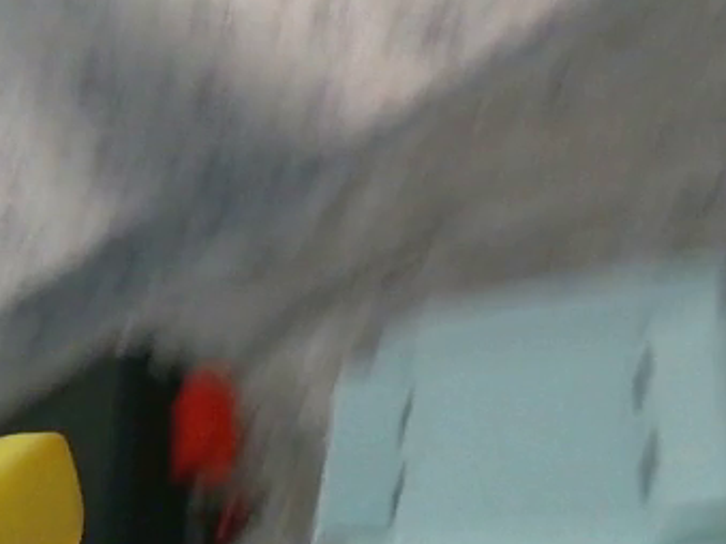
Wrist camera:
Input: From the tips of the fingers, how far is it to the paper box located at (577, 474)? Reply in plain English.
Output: Distance from the fingertips to the paper box located at (577, 474): 365 mm.
